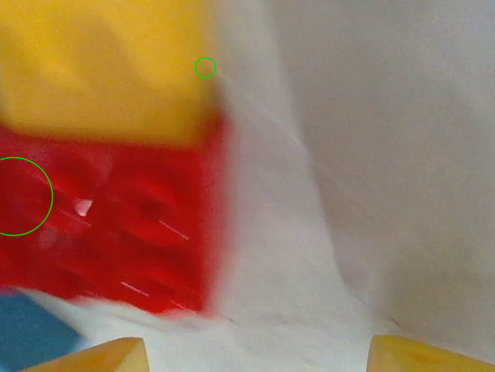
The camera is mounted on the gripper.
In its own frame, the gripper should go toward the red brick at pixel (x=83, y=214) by 29 millimetres left and 39 millimetres up.
